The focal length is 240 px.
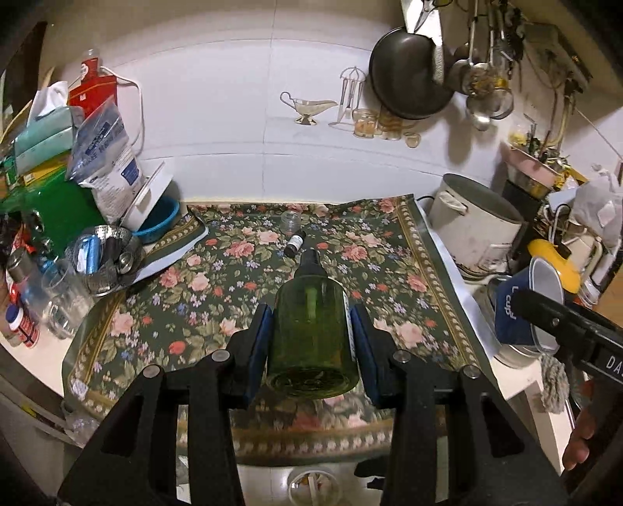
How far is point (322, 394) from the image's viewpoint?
93 mm

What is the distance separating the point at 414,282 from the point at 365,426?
1.019ft

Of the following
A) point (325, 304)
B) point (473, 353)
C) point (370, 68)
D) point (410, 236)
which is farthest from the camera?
point (410, 236)

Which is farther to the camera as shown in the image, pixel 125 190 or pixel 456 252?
pixel 456 252

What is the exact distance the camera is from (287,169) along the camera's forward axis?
54.0 centimetres

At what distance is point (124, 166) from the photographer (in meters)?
0.366

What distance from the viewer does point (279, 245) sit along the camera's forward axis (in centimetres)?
51.3

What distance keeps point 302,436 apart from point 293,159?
1.740 feet

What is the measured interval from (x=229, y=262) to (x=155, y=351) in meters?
0.228

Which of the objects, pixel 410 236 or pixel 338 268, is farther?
pixel 410 236

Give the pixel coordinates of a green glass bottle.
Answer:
(311, 330)

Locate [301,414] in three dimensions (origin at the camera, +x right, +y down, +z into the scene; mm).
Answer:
(-13, 205, 251)

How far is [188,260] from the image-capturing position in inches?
17.32

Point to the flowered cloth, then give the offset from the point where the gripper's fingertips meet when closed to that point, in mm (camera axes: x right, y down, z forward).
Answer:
(217,279), offset (-172, 17, 282)

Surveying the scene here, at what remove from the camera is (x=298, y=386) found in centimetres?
8.9

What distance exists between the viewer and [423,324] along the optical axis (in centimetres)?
38.0

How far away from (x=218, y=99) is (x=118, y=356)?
0.526m

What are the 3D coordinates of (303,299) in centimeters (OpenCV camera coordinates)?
(-0.4, 2.1, 10.6)

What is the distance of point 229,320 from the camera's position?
35.1 cm
